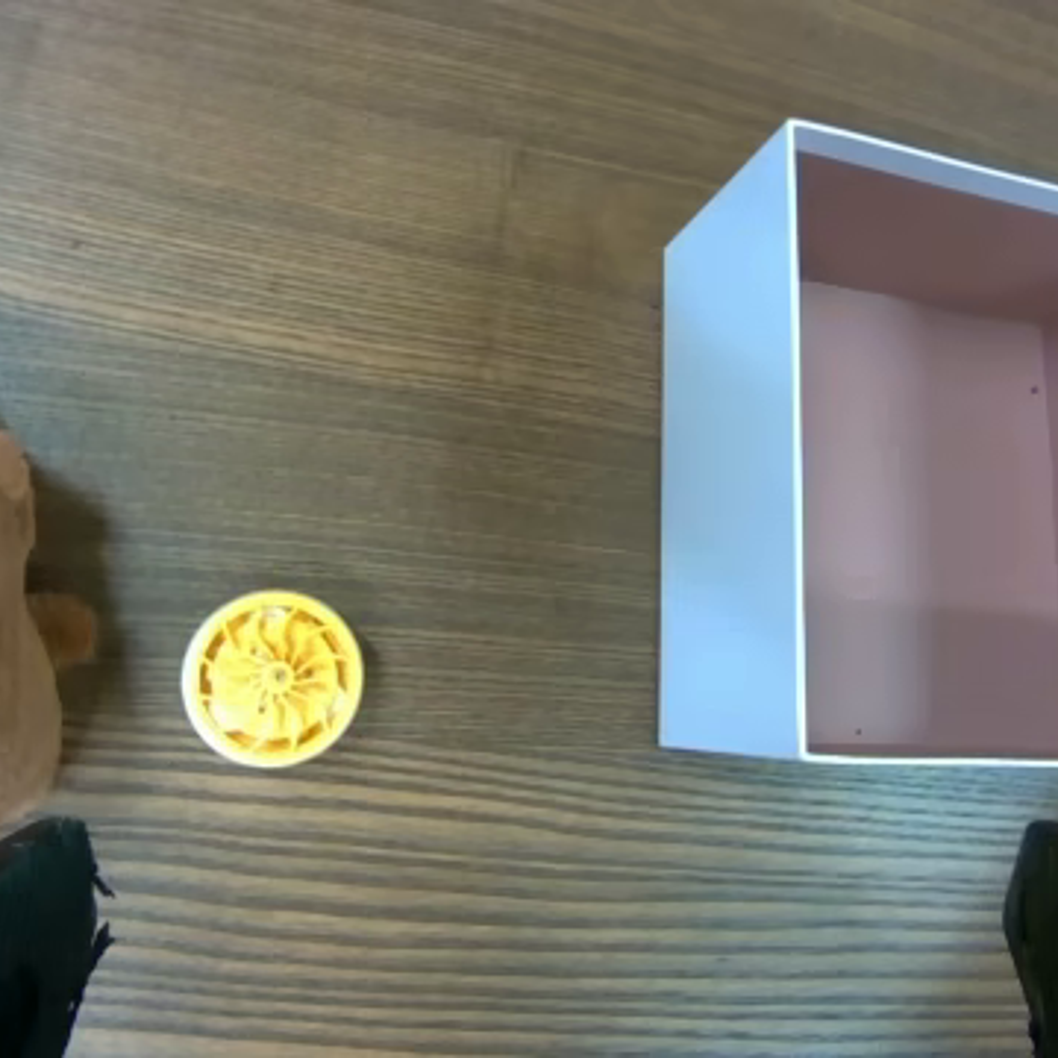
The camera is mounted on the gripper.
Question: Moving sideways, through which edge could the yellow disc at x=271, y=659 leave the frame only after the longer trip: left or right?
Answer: right

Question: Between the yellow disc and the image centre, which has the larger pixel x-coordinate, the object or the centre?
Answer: the centre

